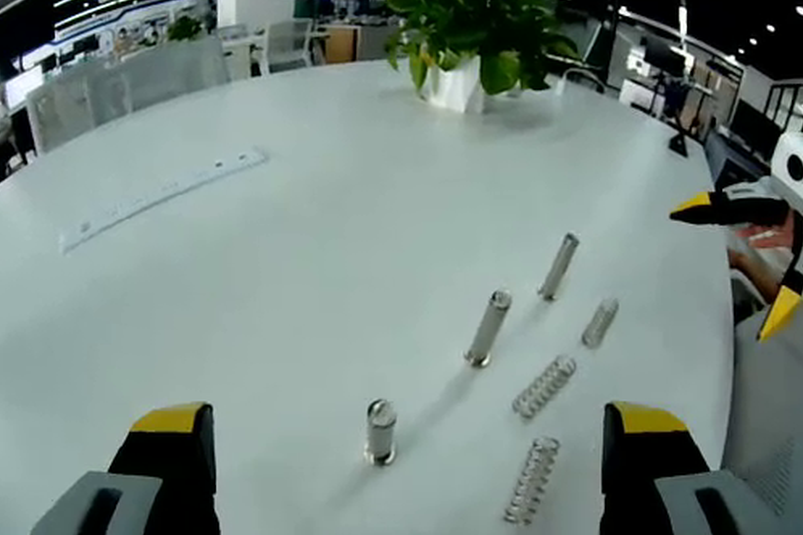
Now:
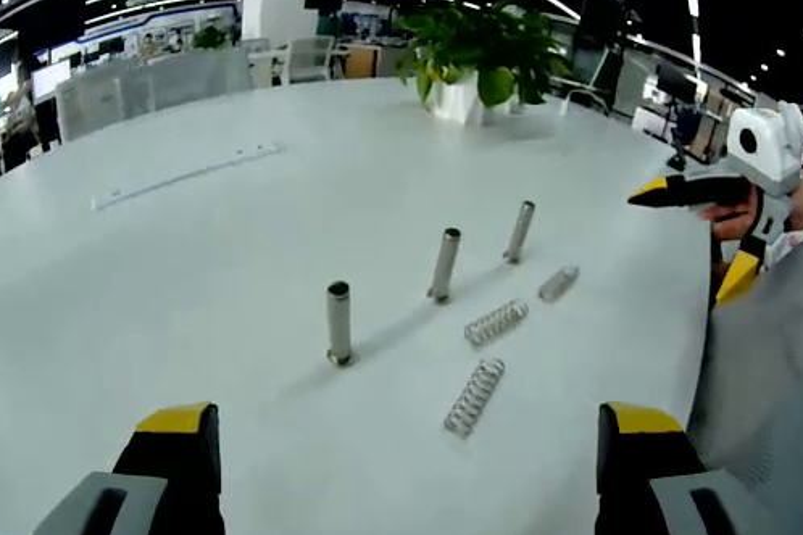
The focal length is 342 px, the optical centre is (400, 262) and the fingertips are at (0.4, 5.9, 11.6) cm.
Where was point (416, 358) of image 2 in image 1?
[460, 440]
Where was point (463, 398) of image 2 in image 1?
[519, 486]
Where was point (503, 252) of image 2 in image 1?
[538, 289]
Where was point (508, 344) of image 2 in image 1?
[558, 409]
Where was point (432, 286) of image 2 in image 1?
[471, 348]
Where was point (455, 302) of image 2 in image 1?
[494, 361]
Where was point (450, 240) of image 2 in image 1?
[496, 308]
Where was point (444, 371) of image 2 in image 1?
[494, 455]
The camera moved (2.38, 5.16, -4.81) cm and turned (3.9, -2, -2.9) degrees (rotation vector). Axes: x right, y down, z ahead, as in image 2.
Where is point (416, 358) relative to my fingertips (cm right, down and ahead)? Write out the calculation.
Same point in image 1: (460, 440)
Lens distortion: too large to triangulate
Depth ≈ 20.5 cm
Right of the camera ≈ 1.0 cm
Down from the camera ≈ 6.0 cm
From the fingertips = (right, down, depth) − fingertips = (1.0, 6.0, 20.5) − (0.4, 5.9, 11.6) = (0.6, 0.1, 8.9) cm
Is that point where the fingertips would close? no
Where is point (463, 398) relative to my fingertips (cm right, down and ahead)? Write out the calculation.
Same point in image 1: (519, 486)
Lens distortion: too large to triangulate
Depth ≈ 18.3 cm
Right of the camera ≈ 3.6 cm
Down from the camera ≈ 7.9 cm
From the fingertips = (right, down, depth) − fingertips = (3.6, 7.9, 18.3) − (0.4, 5.9, 11.6) = (3.2, 2.0, 6.7) cm
Is that point where the fingertips would close? no
